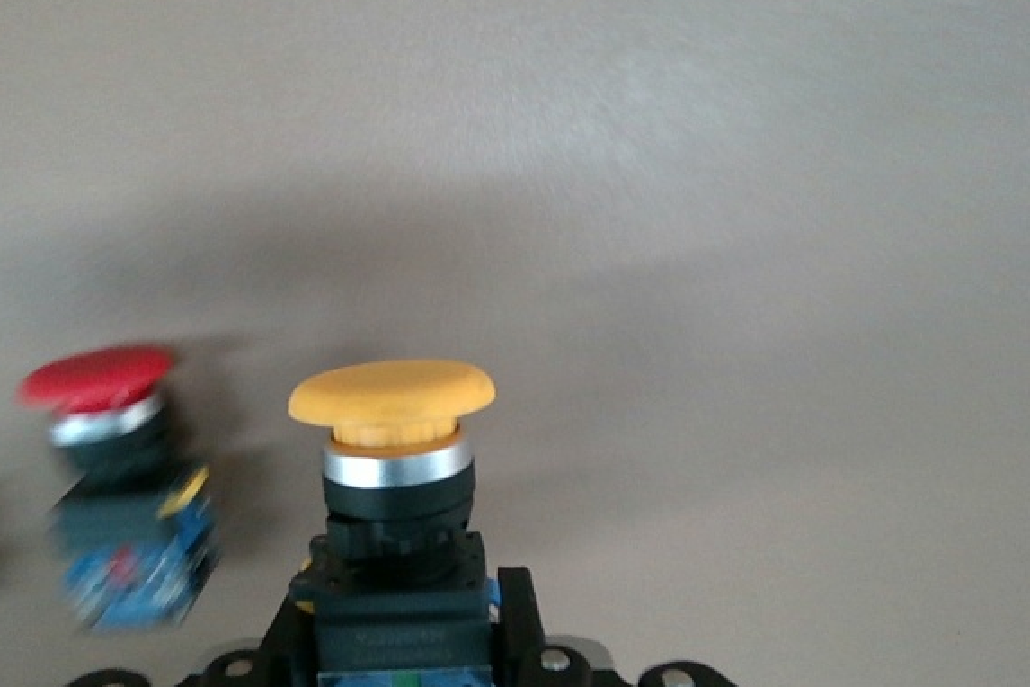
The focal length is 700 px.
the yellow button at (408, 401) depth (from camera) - 13 cm
